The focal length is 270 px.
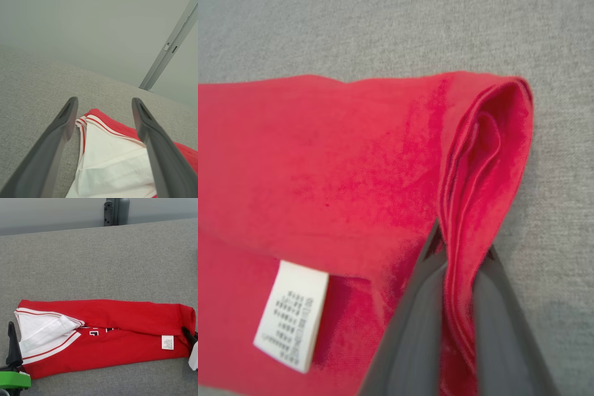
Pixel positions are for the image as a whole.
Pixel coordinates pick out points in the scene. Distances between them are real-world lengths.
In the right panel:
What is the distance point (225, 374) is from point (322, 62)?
0.15m

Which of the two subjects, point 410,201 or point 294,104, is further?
point 294,104

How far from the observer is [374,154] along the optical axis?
0.11 meters

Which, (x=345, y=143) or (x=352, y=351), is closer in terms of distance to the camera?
(x=352, y=351)

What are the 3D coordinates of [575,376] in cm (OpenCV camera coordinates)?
(5.4, 5.4, 7.3)

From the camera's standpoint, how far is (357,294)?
0.335 ft

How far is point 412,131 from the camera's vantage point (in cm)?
10.8

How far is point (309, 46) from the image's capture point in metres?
0.17

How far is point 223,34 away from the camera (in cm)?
22.9

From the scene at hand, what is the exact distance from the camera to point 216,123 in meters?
0.16

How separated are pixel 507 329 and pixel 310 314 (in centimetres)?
6.3

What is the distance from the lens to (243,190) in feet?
0.43

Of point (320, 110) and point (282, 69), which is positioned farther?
point (282, 69)

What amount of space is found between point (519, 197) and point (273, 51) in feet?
0.59

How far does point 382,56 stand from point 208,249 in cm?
12.6

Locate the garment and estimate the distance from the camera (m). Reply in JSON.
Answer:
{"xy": [289, 154], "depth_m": 0.131}

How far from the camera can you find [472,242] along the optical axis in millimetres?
78

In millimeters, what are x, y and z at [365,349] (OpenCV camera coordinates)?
(-10, 53, 97)
